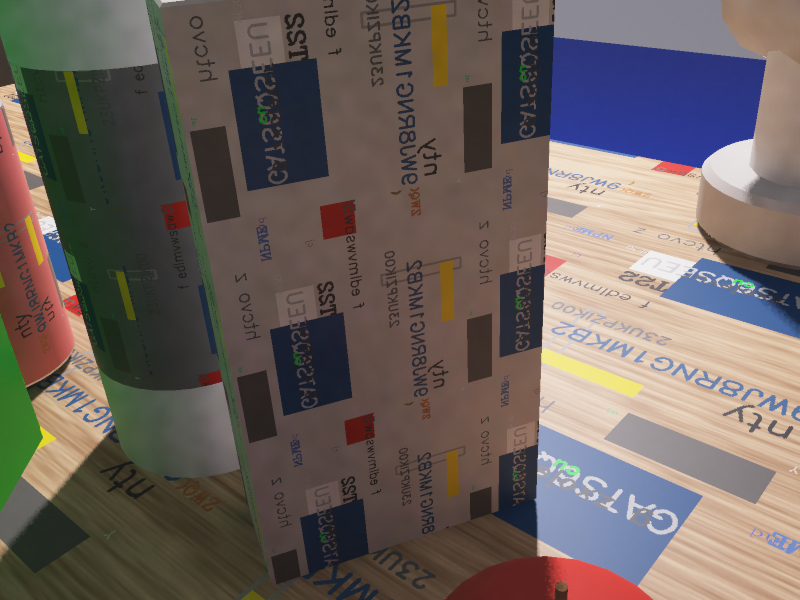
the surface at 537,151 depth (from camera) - 21 cm
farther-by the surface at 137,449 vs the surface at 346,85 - 11 cm
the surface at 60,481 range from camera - 30 cm
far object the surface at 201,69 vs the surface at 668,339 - the surface at 668,339
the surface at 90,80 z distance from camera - 23 cm
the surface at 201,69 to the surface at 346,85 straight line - 3 cm
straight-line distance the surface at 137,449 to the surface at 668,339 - 23 cm
